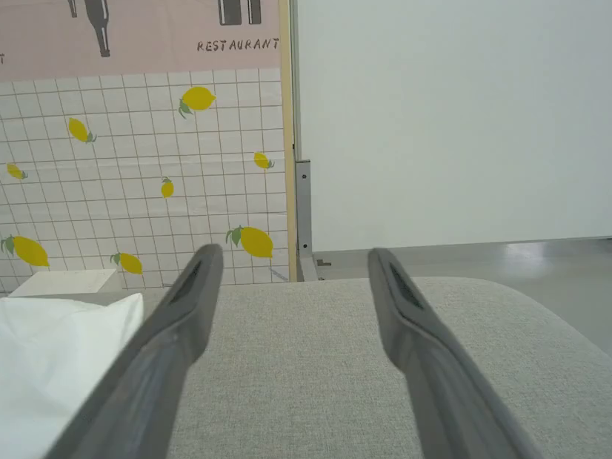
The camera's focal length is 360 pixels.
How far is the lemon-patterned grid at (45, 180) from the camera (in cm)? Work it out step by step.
Physical span ~ 48.2 cm
Edges: (41, 80), (50, 269)
Span in the image = sqrt((50 - 41)**2 + (269 - 80)**2) = 189 px
Depth = focal length * physical span / span in the image = 360 * 48.2 / 189 = 91.8 cm
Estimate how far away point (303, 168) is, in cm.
101.7
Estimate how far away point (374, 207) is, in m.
1.084
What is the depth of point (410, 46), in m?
0.920
